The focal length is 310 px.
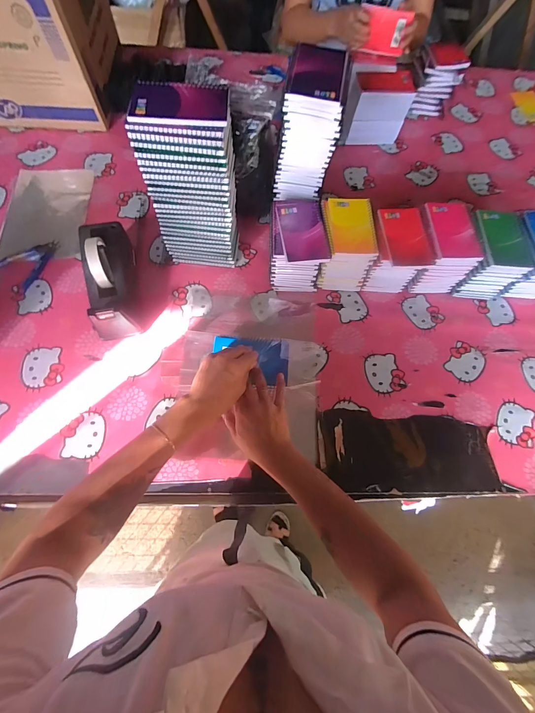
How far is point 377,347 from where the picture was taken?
63.0cm

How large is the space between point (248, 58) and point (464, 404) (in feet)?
3.76

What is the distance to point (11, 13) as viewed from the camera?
2.006 feet

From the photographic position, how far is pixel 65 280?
25.53 inches

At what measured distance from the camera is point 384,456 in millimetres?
562

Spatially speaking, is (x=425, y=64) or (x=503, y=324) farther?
(x=425, y=64)

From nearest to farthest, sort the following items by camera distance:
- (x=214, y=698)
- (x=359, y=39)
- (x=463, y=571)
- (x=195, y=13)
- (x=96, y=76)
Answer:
(x=214, y=698) → (x=96, y=76) → (x=359, y=39) → (x=463, y=571) → (x=195, y=13)

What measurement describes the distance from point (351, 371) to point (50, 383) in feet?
1.84

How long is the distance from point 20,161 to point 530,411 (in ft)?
4.14

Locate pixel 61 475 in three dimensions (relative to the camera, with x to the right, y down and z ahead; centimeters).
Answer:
(-34.3, 19.8, 52.3)

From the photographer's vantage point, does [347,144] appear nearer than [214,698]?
No

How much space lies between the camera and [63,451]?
53.0 cm

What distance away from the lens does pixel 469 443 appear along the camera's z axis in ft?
1.89

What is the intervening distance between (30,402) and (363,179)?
88.4 cm

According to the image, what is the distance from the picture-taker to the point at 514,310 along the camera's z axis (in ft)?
2.23

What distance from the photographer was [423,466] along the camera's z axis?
1.829 feet

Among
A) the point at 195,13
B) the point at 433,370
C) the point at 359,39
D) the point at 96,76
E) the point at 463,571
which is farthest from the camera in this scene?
the point at 195,13

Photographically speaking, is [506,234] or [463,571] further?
[463,571]

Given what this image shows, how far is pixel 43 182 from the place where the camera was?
29.48 inches

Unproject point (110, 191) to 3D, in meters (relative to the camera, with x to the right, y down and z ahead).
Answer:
(-0.374, -0.392, 0.746)

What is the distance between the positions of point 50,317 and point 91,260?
17.4 centimetres

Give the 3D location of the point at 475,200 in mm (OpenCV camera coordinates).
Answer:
(528, -396, 797)

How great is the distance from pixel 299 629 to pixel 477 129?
4.040 feet
